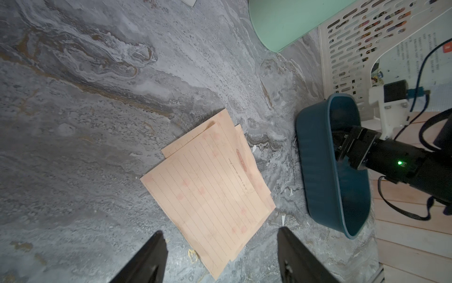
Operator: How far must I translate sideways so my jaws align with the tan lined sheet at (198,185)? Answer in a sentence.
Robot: For the fingers to line up with the tan lined sheet at (198,185), the hand should shift 28 millimeters left.
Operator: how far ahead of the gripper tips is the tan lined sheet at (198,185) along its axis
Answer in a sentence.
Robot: The along-axis distance from the fingertips to the tan lined sheet at (198,185) works out to 85 millimeters.
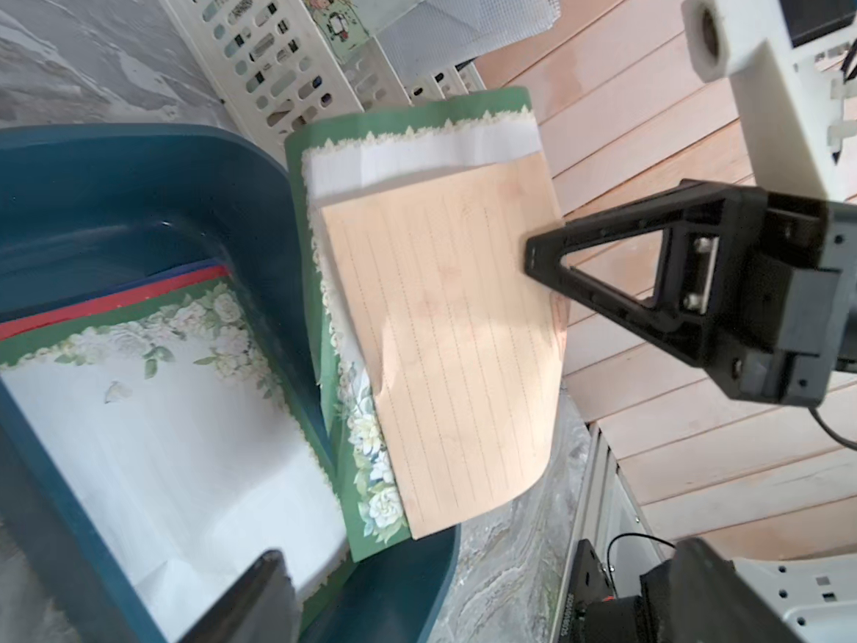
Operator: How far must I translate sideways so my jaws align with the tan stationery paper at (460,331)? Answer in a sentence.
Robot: For the fingers to line up with the tan stationery paper at (460,331), the hand should shift 10 millimeters left.
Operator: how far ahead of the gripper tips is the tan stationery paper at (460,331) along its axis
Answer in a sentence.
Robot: The along-axis distance from the fingertips to the tan stationery paper at (460,331) works out to 104 millimeters.
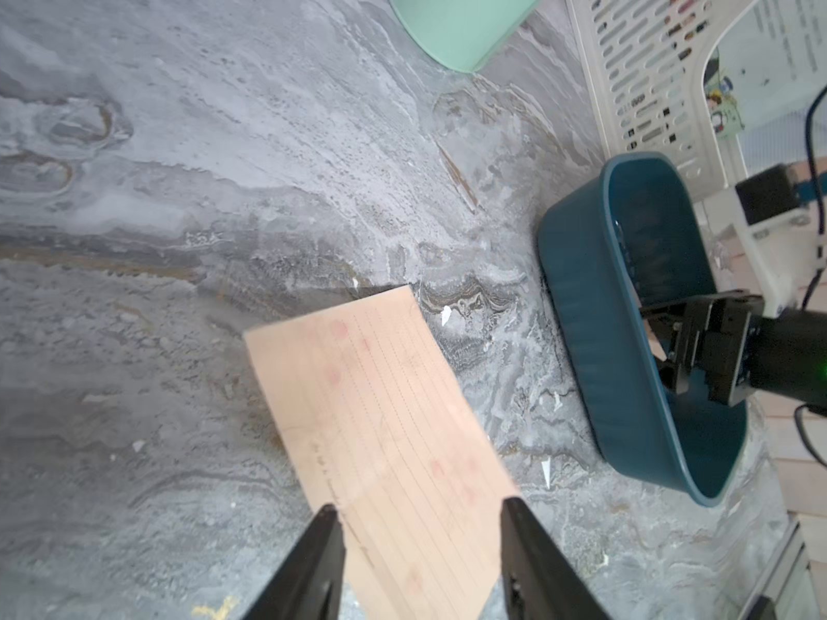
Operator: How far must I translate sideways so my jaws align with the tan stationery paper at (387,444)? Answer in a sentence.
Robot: For the fingers to line up with the tan stationery paper, the hand should shift 18 millimeters left.
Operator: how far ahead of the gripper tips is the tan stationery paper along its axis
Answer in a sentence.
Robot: The along-axis distance from the fingertips to the tan stationery paper works out to 73 millimeters.
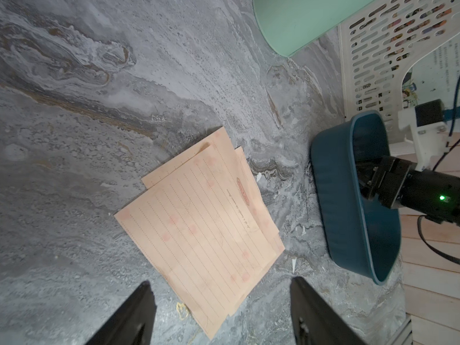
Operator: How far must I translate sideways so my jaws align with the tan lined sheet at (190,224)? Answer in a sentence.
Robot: For the fingers to line up with the tan lined sheet at (190,224), the hand should shift 31 millimeters left.
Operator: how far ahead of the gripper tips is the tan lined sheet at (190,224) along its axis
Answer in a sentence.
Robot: The along-axis distance from the fingertips to the tan lined sheet at (190,224) works out to 82 millimeters.
